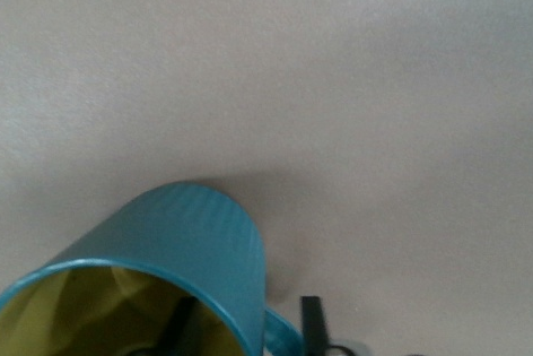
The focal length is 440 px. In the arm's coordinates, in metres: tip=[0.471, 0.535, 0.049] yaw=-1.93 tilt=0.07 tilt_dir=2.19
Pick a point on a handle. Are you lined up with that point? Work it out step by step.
Handle: at (284, 341)
Going straight down, the gripper lands at: (258, 268)
Offset right in the image ~ 0.013 m
Offset up in the image ~ -0.005 m
Image right, in the arm's axes = (cos(yaw), sin(yaw)) = (cos(-1.93), sin(-1.93)) = (-0.352, -0.936)
Image up, in the arm's axes = (-sin(yaw), cos(yaw)) = (0.936, -0.352)
Move = offset right * image right + offset up * image up = 0.013 * (-0.352, -0.936) + (-0.005) * (0.936, -0.352) = (-0.009, -0.010) m
Target = tip + move = (0.471, 0.535) + (-0.009, -0.010) = (0.462, 0.525) m
Length of the move = sqrt((-0.009)**2 + (-0.010)**2) = 0.013 m
Lined up (within 0.02 m)? 0.013 < 0.02, so yes
